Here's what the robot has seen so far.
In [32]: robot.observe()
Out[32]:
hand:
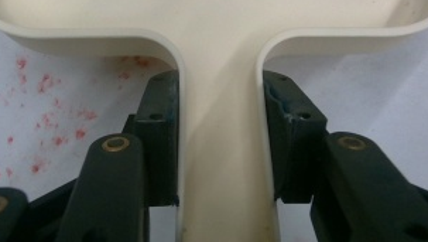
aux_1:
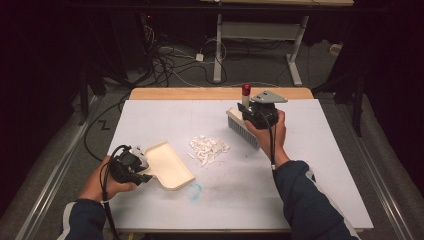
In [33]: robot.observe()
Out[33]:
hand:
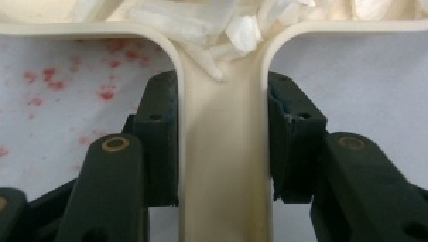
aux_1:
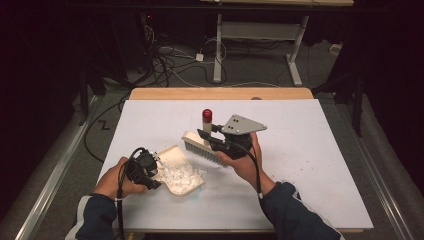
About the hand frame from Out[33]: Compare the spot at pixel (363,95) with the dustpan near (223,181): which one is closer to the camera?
dustpan near (223,181)
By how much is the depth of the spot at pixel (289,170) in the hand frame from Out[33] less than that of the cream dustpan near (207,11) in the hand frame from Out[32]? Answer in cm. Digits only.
4.1
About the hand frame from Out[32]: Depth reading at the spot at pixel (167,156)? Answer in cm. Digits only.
7.4
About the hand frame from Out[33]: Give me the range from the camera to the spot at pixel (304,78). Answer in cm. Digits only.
11.9
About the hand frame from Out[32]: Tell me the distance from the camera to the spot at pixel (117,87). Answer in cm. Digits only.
13.5
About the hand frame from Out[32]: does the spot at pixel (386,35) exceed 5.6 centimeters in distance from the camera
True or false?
True.
